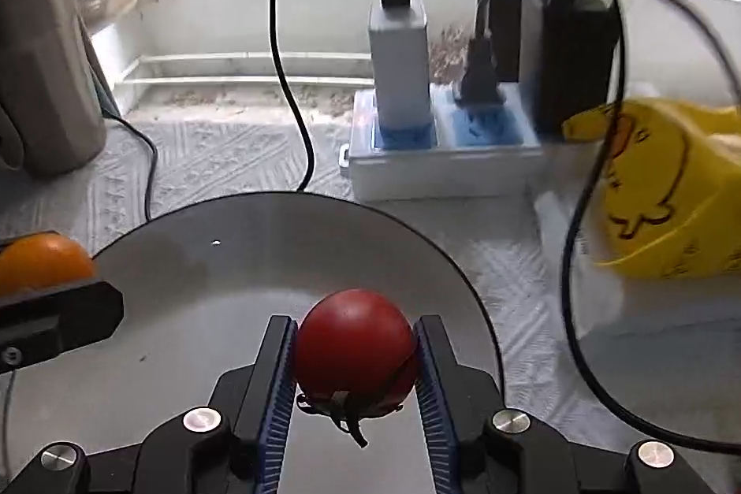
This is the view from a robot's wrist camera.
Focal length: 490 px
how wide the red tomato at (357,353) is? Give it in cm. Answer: Roughly 3.1 cm.
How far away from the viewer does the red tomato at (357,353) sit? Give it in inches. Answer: Estimated at 4.1 in.
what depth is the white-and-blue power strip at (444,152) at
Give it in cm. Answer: I'd estimate 22.7 cm.
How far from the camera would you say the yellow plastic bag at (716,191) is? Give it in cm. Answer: Estimated at 13.1 cm.
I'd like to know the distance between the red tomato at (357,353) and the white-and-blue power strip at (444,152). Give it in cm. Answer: 14.2 cm
